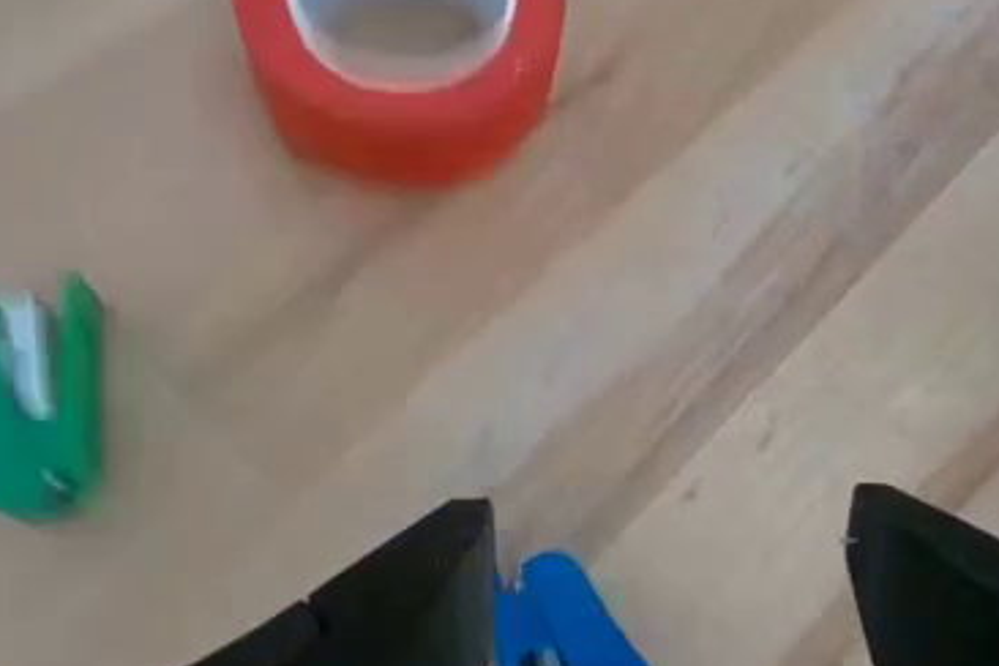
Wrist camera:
Operator: If a cloth were dragged sideways across the view toward the left, which would be the final one it met, the small green clip @ (x=25, y=446) or the small blue clip @ (x=560, y=629)?
[A] the small blue clip [B] the small green clip
Robot: B
Operator: If the camera image is displayed rotated a half-turn, which side, right or left, would the small green clip @ (x=25, y=446) be on relative to the small blue clip @ (x=560, y=629)?
[A] right [B] left
Robot: A
